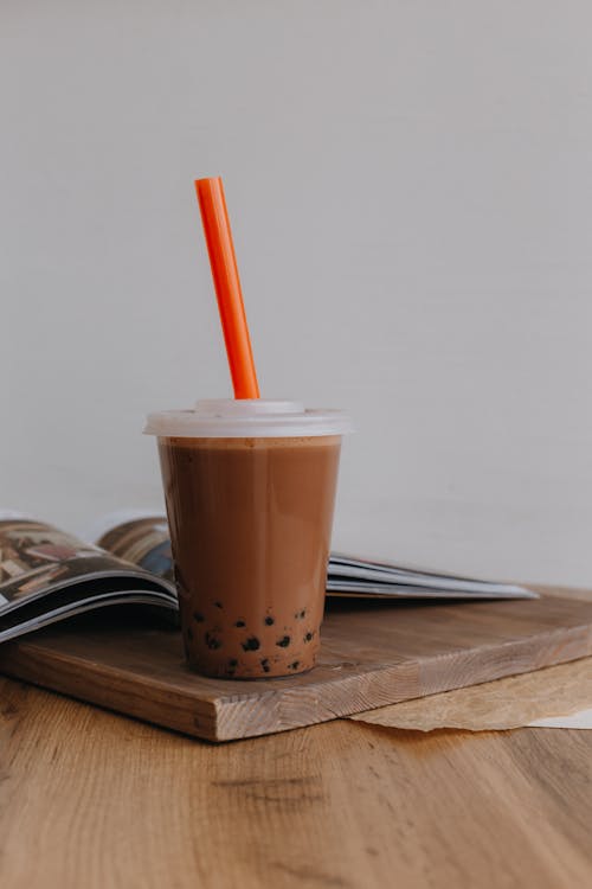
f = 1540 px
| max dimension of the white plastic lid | 9.3cm. |
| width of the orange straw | 1.0cm. |
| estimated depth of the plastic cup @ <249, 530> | 69.9cm. |
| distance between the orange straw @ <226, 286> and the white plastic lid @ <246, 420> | 7.7cm. |
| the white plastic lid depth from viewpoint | 69.2cm. |
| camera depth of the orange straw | 73.3cm. |
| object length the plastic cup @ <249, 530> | 12.7cm. |
